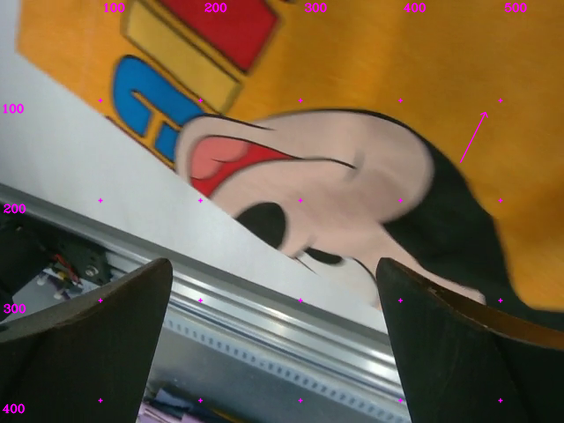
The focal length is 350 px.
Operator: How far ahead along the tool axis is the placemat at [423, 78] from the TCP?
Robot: about 6.9 centimetres
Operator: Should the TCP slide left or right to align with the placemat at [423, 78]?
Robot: right
